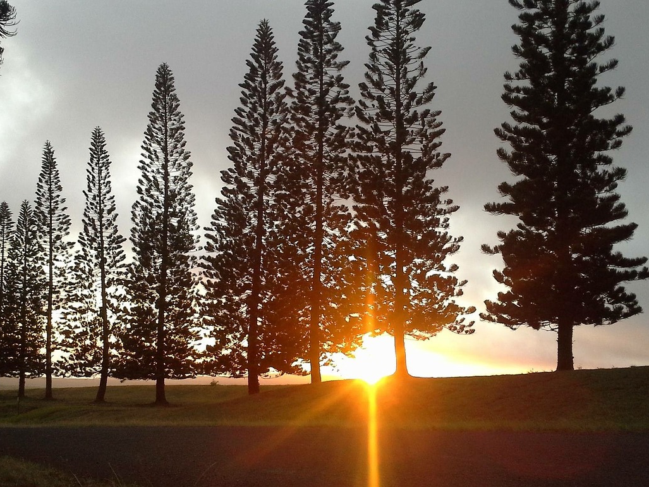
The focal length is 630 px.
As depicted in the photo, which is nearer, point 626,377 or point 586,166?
point 626,377

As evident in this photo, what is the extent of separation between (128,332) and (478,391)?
25961 mm

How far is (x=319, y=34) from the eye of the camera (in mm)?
34158

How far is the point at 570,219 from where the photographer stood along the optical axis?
971 inches

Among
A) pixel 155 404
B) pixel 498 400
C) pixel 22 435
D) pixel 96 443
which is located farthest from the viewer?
pixel 155 404

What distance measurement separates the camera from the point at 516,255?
2598 cm

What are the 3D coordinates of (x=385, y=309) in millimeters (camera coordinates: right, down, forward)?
(2851, 3109, 29878)

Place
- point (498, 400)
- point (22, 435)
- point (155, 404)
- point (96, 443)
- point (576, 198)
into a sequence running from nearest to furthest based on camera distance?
point (96, 443) < point (22, 435) < point (498, 400) < point (576, 198) < point (155, 404)

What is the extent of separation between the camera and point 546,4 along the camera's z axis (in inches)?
1052

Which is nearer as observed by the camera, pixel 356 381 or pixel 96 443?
pixel 96 443

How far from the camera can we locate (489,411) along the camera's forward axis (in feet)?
59.2

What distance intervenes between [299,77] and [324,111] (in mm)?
2467

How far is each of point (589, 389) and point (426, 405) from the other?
16.3 feet

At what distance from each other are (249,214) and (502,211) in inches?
551

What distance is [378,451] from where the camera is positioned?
32.1ft

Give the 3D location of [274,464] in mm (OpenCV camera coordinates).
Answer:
(-711, 3139, 8987)

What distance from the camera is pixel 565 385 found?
64.0 feet

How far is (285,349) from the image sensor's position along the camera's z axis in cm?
3474

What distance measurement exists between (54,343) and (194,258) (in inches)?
554

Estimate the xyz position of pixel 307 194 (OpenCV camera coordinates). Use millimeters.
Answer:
(-902, -2575, 33270)

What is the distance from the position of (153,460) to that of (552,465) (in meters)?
5.75

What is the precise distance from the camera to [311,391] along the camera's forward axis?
2696cm
